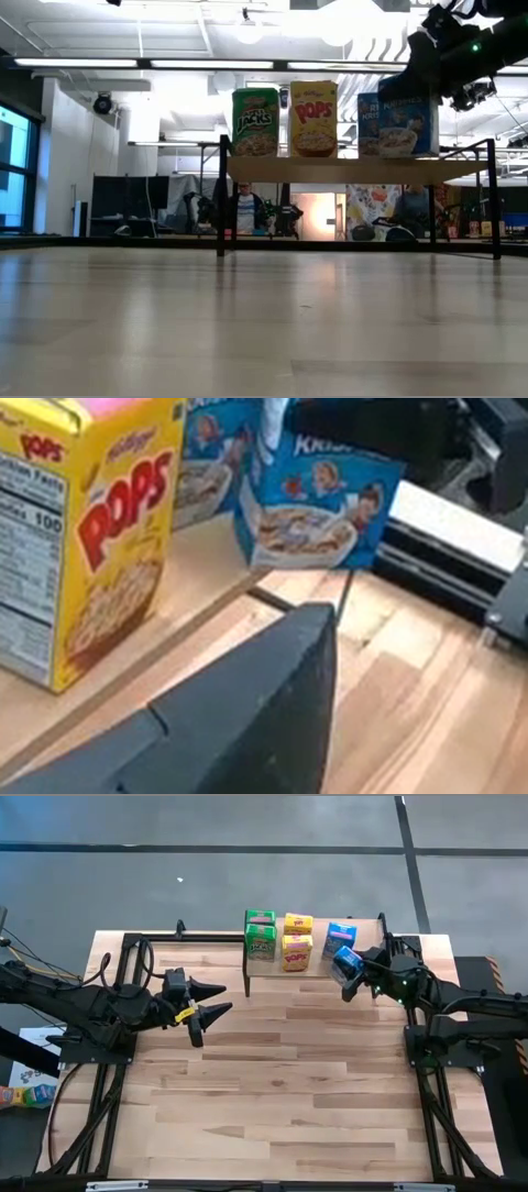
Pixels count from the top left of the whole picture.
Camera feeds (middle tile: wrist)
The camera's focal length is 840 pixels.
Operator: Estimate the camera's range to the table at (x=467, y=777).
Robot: Approx. 574 mm
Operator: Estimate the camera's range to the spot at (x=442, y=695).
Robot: Approx. 635 mm
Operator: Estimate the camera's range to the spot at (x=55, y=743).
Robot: Approx. 366 mm
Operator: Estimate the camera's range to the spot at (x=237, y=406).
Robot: Approx. 444 mm
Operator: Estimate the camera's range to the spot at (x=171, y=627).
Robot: Approx. 417 mm
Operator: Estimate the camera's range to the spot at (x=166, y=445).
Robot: Approx. 358 mm
